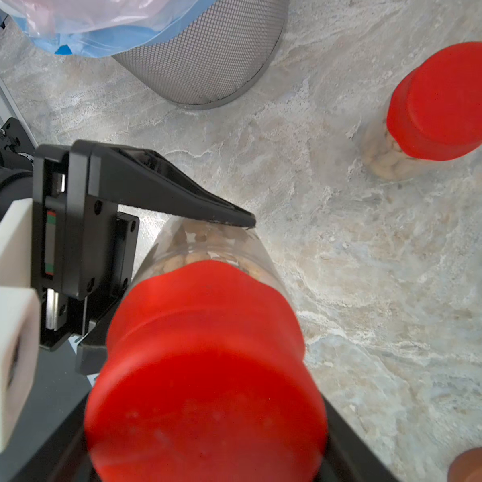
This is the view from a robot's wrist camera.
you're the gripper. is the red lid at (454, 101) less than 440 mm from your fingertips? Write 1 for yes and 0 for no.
1
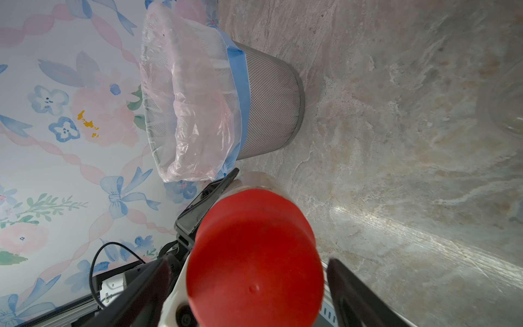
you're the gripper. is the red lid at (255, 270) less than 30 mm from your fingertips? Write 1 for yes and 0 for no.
1
